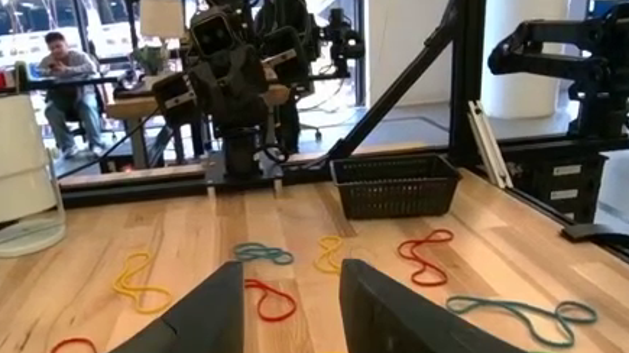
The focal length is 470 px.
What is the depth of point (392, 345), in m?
0.077
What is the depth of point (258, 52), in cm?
56.2
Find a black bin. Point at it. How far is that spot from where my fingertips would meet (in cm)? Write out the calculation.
Where the fingertips would meet: at (296, 281), depth: about 11.0 cm
Black bin: at (392, 187), depth: about 58.7 cm
Forward = object depth - fingertip depth = 58.7 - 11.0 = 47.7 cm
Right of the fingertips: about 16.5 cm
Down from the fingertips: about -3.5 cm
Distance = sqrt(forward^2 + right^2 + down^2) = sqrt(47.7^2 + 16.5^2 + (-3.5)^2) = 50.6 cm
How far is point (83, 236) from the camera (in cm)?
64.8
